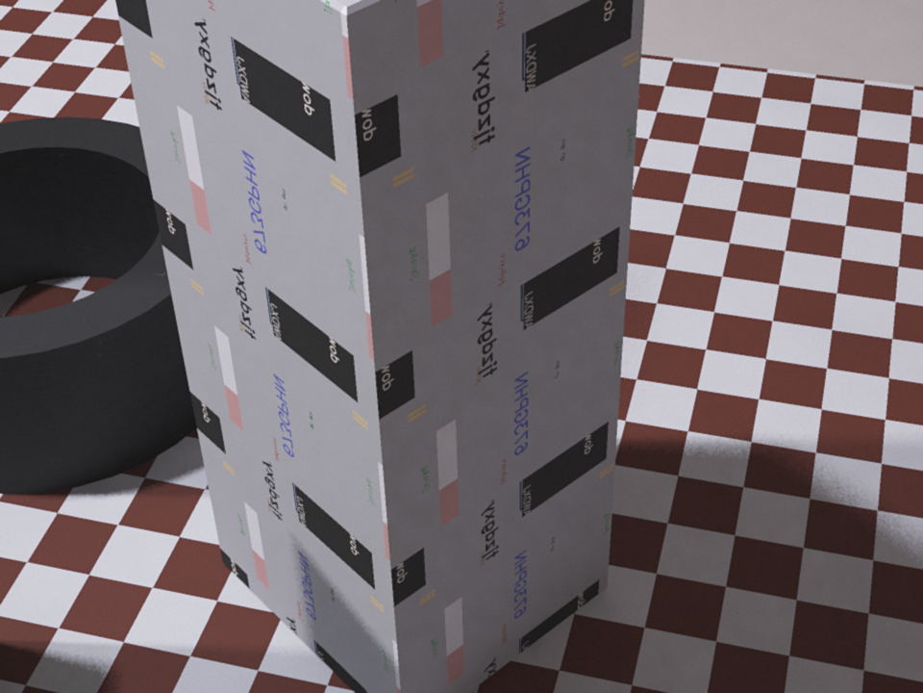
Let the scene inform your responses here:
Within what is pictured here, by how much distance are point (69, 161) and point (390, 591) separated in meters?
0.20

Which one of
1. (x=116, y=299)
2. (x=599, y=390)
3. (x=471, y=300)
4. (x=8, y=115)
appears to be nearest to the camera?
(x=471, y=300)

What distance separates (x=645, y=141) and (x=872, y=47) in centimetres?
132.1

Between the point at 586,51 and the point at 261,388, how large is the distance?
0.323 ft

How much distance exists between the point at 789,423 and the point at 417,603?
0.14 m

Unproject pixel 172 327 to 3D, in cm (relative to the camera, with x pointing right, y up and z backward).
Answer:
(-7.5, 0.5, -39.7)

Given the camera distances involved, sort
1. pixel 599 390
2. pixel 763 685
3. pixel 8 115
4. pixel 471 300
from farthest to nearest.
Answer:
1. pixel 8 115
2. pixel 763 685
3. pixel 599 390
4. pixel 471 300

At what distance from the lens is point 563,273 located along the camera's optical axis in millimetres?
295

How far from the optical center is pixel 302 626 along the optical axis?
362mm

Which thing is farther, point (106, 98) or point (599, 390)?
point (106, 98)

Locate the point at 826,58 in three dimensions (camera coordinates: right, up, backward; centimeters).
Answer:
(41.3, 32.6, -173.5)

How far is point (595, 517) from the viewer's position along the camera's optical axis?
0.35 m

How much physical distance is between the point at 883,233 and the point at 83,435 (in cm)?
25.3

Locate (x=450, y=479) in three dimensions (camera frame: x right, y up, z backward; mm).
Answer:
(-2, -26, -304)

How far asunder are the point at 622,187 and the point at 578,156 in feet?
0.06

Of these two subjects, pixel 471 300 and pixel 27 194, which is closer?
pixel 471 300

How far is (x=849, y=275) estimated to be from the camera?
18.36 inches

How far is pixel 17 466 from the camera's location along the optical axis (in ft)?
1.31

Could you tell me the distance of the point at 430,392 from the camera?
0.28 meters

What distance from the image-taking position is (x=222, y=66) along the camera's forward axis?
0.856 ft

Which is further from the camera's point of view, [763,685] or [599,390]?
[763,685]

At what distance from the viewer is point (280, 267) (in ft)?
0.92

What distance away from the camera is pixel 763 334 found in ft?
1.47
